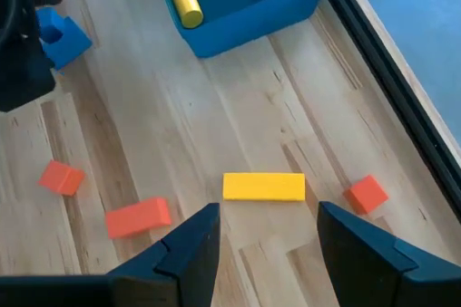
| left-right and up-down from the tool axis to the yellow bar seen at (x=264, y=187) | 1 centimetre to the right and 8 centimetres down. |
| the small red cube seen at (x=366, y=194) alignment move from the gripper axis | 11 centimetres to the right and 8 centimetres down. |
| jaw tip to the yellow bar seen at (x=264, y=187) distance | 22 centimetres. |
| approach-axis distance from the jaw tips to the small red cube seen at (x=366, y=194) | 17 centimetres. |
